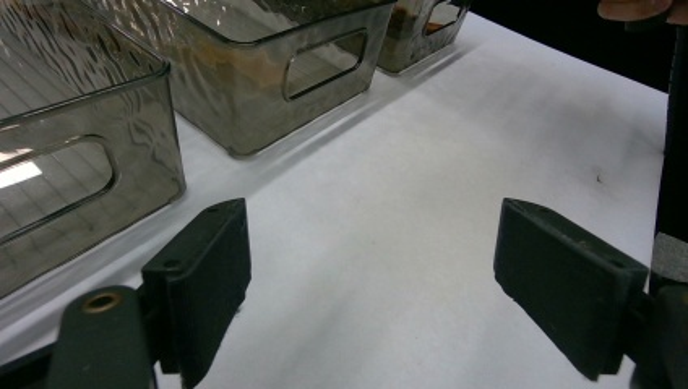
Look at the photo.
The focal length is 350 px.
Q1. Roughly how far is pixel (151, 245) from pixel (542, 273) in the actual scene, in centimeters? Tell me briefly.
A1. Straight line: 16.7 cm.

Q2. Going by depth from the camera, is pixel (271, 196) the nearer one relative to pixel (531, 153)?
A2. yes

Q3. Find the distance between pixel (542, 273) and the camera. (in centimeters) Tell me briefly.
A3. Somewhere near 8.2 cm.

Q4. If I'm looking through this camera, how far away is pixel (570, 341), in centimeters? Tell me briefly.
A4. Around 7.5 cm.

Q5. does pixel (339, 91) exceed 40 cm in distance from the camera
A5. no

Q6. Tell me how far into the scene pixel (151, 245) sits, measured from the camera. (in centimeters) Tell me briefly.
A6. I'd say 17.2 cm.

Q7. What distance is pixel (309, 111) from the camera at, in centimeters? Tell me briefly.
A7. The depth is 24.7 cm.

Q8. Tell me how far it is between pixel (531, 153) and pixel (339, 91). (in centimeters) Tell me briefly.
A8. Straight line: 16.9 cm.

